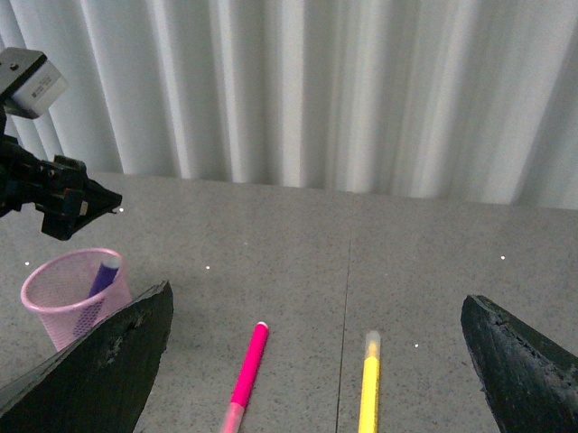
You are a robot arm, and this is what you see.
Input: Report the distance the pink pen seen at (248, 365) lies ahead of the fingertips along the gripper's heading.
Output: 0.156 m
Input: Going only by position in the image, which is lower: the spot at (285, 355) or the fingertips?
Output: The spot at (285, 355)
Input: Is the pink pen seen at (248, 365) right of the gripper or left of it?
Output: Left
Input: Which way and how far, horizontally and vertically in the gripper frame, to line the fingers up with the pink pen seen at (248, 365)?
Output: 0.048 m left, then 0.228 m down
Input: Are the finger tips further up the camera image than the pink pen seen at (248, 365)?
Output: Yes
